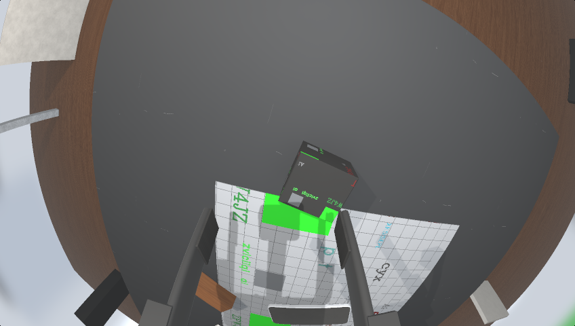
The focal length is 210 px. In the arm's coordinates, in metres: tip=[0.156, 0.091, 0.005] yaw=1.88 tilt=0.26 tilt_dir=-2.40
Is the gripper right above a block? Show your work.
Block: pixel (214, 294)
Spot straight below the gripper: (285, 188)
Gap right in the picture ≈ -0.135 m
Gap up in the picture ≈ -0.244 m
Picture right, in the arm's axes = (cos(yaw), sin(yaw)) = (cos(1.88), sin(1.88)) = (-0.304, 0.953)
Picture up, in the arm's axes = (-sin(yaw), cos(yaw)) = (-0.953, -0.304)
Move = gap right * picture right + gap up * picture up = -0.135 * (-0.304, 0.953) + (-0.244) * (-0.953, -0.304) = (0.274, -0.054) m
Target = tip + move = (0.156, 0.091) + (0.274, -0.054) = (0.430, 0.037) m
Length of the move = sqrt(0.274^2 + (-0.054)^2) = 0.279 m
Lined up (within 0.02 m)? 0.279 >= 0.02, so no
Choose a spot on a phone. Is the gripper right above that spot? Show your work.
Phone: pixel (310, 314)
Spot straight below the gripper: (285, 188)
Gap right in the picture ≈ 0.044 m
Gap up in the picture ≈ -0.294 m
Picture right, in the arm's axes = (cos(yaw), sin(yaw)) = (cos(1.88), sin(1.88)) = (-0.304, 0.953)
Picture up, in the arm's axes = (-sin(yaw), cos(yaw)) = (-0.953, -0.304)
Move = gap right * picture right + gap up * picture up = 0.044 * (-0.304, 0.953) + (-0.294) * (-0.953, -0.304) = (0.267, 0.131) m
Target = tip + move = (0.156, 0.091) + (0.267, 0.131) = (0.423, 0.222) m
Length of the move = sqrt(0.267^2 + 0.131^2) = 0.297 m
Lined up (within 0.02 m)? 0.297 >= 0.02, so no
